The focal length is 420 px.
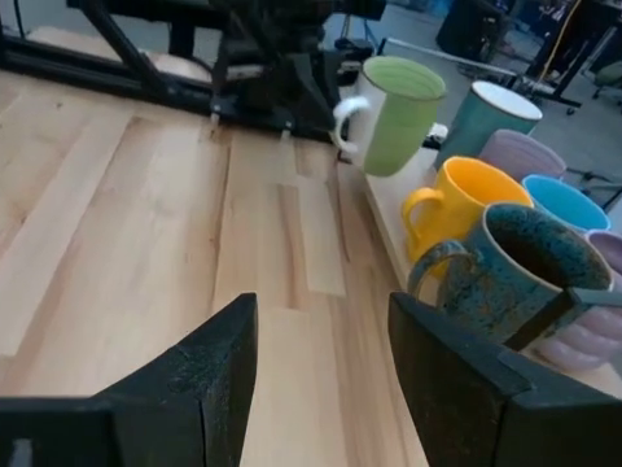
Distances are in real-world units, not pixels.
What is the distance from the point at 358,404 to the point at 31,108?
1.692 ft

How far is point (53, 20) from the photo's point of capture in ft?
2.254

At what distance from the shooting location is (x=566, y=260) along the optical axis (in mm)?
349

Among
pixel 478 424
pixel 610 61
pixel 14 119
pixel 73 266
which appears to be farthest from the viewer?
pixel 610 61

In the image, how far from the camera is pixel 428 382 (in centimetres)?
8.4

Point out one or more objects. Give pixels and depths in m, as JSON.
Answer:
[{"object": "low board", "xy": [385, 213], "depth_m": 0.495}]

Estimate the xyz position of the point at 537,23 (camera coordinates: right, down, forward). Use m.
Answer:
(2.320, -2.151, 4.418)

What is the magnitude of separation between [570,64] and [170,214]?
4802 mm

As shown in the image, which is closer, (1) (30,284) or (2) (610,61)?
(1) (30,284)

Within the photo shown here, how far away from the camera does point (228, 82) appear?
1.279ft

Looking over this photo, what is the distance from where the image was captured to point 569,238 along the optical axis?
0.351 meters

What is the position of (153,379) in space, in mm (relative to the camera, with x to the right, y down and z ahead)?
(-23, 22, 61)

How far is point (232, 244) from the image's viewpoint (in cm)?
44.6

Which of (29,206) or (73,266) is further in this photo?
(29,206)

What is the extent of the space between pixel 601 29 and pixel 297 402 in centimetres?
490.3

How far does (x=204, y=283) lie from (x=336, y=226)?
0.634 feet

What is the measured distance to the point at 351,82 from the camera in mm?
499

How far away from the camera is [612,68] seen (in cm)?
480.1
